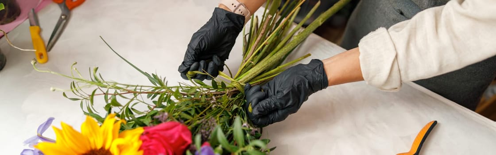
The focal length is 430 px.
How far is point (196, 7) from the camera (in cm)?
116.8
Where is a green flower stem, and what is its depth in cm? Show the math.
Location: (280, 67)
Edges: (254, 79), (311, 54)
Apparent size = √((311 - 254)² + (79 - 54)²) = 62 px
Actual size ≈ 14.0 cm
Depth = focal length × actual size / apparent size = 430 × 14.0 / 62 = 97.1 cm
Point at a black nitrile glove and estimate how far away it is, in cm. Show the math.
Location: (284, 93)
Edges: (248, 114), (323, 69)
Apparent size = √((323 - 248)² + (114 - 69)²) = 87 px
Actual size ≈ 17.7 cm
Depth = focal length × actual size / apparent size = 430 × 17.7 / 87 = 87.5 cm
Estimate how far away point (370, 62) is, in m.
0.829
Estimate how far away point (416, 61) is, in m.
0.813
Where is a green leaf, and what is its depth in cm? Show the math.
Location: (132, 65)
Edges: (99, 37), (156, 84)
Apparent size = √((156 - 99)² + (84 - 37)²) = 74 px
Actual size ≈ 14.1 cm
Depth = focal length × actual size / apparent size = 430 × 14.1 / 74 = 81.9 cm
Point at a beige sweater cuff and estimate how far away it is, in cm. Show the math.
Location: (379, 61)
Edges: (372, 32), (387, 90)
Apparent size = √((387 - 372)² + (90 - 32)²) = 60 px
Actual size ≈ 11.8 cm
Depth = focal length × actual size / apparent size = 430 × 11.8 / 60 = 84.6 cm
